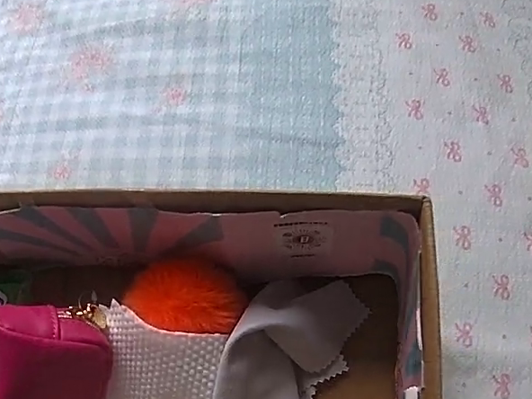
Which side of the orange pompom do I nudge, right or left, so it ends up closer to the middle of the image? left
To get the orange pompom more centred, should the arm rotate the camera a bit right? no
